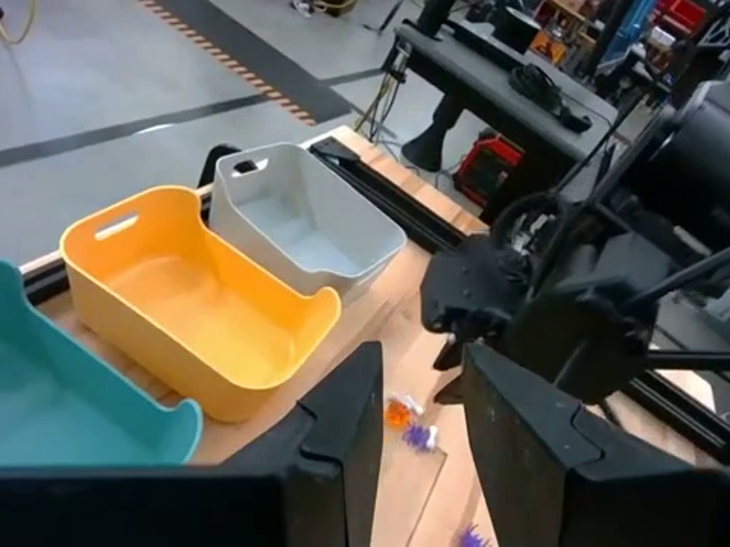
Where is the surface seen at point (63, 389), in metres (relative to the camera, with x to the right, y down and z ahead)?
(-0.221, 0.085, 0.364)

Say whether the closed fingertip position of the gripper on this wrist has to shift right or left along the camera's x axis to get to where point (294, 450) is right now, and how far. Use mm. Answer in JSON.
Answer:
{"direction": "left", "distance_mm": 22}

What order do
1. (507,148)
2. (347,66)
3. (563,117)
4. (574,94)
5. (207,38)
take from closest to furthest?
(563,117) → (574,94) → (507,148) → (207,38) → (347,66)

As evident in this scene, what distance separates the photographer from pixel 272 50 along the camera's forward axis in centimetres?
321.4

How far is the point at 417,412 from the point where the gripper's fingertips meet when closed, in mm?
406

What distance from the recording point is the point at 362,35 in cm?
424.7

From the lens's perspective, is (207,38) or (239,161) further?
(207,38)

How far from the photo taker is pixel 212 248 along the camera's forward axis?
481 mm

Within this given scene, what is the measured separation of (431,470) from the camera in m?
0.45

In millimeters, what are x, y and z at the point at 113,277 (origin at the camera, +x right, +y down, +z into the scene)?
(-224, 4, 444)

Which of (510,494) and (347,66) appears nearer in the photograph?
(510,494)

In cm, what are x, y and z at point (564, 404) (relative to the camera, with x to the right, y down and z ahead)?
(3.1, 2.0, 7.4)

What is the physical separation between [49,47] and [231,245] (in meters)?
2.34

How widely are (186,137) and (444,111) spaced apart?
4.564ft

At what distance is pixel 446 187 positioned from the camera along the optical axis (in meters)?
2.86

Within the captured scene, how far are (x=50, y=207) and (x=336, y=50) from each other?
8.848 feet

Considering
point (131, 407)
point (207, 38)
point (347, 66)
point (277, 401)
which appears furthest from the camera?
point (347, 66)

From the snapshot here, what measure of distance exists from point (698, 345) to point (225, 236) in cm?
305.1

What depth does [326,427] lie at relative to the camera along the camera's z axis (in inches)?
2.65

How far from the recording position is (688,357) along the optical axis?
0.61 m

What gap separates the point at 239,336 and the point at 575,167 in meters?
0.71

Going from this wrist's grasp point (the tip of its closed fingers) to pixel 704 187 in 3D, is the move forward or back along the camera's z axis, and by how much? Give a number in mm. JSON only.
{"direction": "forward", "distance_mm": 132}

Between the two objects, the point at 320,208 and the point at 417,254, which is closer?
the point at 320,208

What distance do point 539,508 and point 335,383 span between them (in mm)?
36

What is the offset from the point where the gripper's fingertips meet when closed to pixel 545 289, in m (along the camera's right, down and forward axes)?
(0.074, -0.012, 0.128)

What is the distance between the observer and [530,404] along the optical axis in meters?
0.07

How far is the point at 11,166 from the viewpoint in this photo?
1.65 meters
